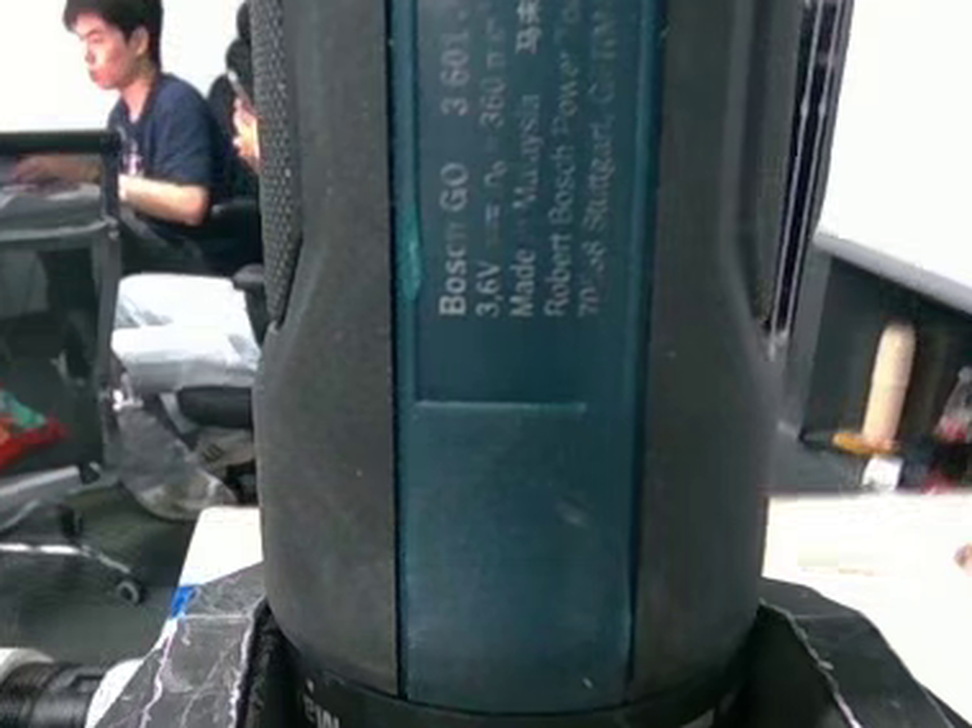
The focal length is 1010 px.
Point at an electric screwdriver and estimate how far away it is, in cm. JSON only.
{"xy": [527, 67], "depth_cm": 5.7}
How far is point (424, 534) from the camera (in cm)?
6.4
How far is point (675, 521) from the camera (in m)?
0.065
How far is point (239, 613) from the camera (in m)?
0.077
